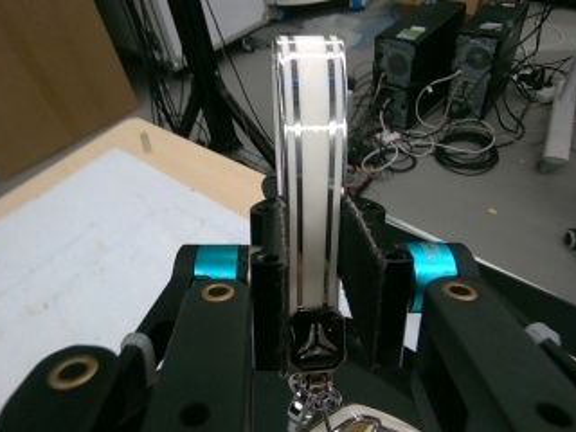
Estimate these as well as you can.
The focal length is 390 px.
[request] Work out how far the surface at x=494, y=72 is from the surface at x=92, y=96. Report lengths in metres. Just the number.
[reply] 1.673
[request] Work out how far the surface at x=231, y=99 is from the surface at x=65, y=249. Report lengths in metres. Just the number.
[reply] 1.072
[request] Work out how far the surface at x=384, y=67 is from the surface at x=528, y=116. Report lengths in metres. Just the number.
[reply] 0.587
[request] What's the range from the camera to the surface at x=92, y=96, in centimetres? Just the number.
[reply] 175.8
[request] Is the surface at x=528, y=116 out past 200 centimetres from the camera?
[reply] No.
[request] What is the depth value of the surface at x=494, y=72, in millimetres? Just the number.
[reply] 1426
